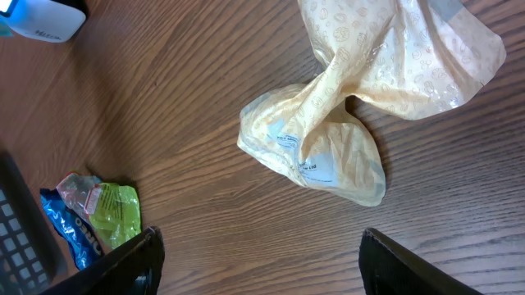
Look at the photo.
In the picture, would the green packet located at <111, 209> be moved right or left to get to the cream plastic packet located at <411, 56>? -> Right.
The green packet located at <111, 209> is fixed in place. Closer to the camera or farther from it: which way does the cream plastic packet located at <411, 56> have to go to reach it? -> Farther.
